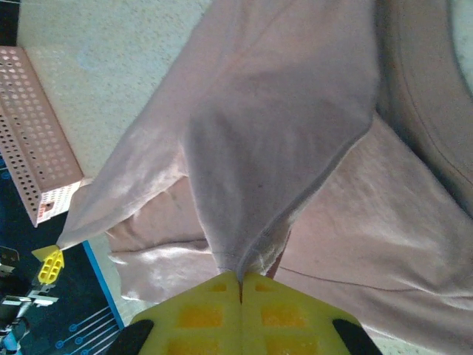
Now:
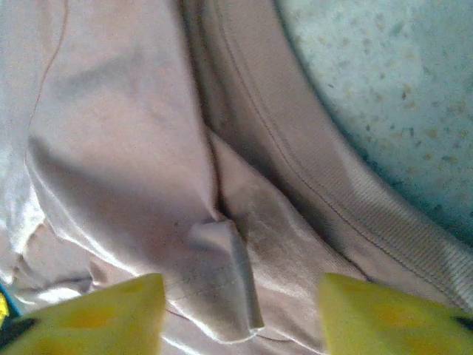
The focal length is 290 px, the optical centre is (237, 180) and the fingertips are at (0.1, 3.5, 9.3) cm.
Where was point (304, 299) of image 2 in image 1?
[430, 250]
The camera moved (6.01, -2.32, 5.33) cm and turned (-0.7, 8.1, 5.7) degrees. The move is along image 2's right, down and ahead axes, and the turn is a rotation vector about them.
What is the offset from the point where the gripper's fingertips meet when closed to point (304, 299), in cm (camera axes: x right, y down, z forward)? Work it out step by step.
Same point in image 1: (430, 250)
Lens distortion: small
Without the rotation = (430, 250) rotated by (0.7, -8.1, -5.7) degrees = (380, 225)
Disparity in x = 380 - 304 = 76 px
Pixels from centre = 380 - 237 = 143 px
Depth = (focal length * move right - pixels from centre * move ahead) / disparity = (290 * 6.01 - 143 * 5.33) / 76 = (1742.9 - 762.19) / 76 = 980.71 / 76 = 12.9 cm
Right of the camera = (x - centre x) * depth / focal length = (304 - 237) * 12.9 / 290 = 3.0 cm
Down from the camera = (y - centre y) * depth / focal length = (299 - 180) * 12.9 / 290 = 5.3 cm
From the fingertips = (right, down, depth) - fingertips = (3.0, 5.3, 12.9) - (0.1, 3.5, 9.3) = (2.9, 1.8, 3.6) cm
If I closed now, would that point be between the fingertips? no
